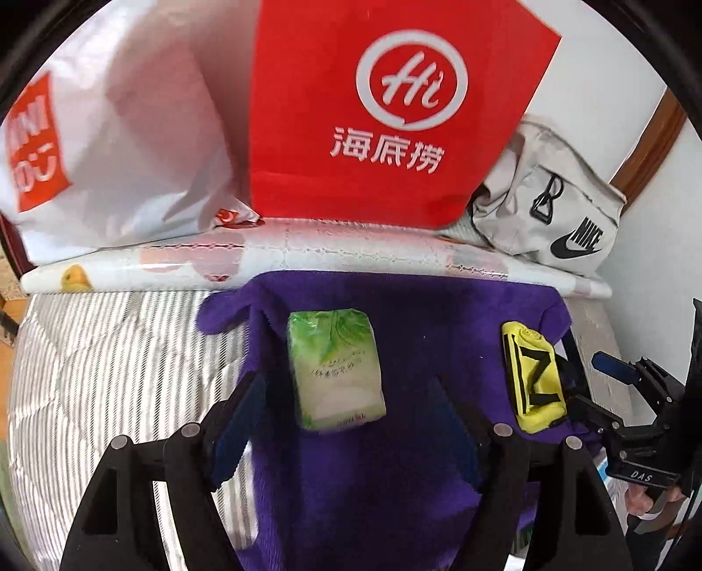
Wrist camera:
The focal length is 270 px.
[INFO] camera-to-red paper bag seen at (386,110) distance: 0.161 metres
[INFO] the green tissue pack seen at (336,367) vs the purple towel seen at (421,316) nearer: the green tissue pack
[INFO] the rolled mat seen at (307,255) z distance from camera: 0.188 metres
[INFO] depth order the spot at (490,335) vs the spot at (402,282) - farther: the spot at (490,335)
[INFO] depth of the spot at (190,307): 0.186 metres
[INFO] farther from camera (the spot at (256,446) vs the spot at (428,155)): the spot at (428,155)
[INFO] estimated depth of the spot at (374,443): 0.165 metres
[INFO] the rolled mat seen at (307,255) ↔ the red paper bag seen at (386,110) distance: 0.126 metres
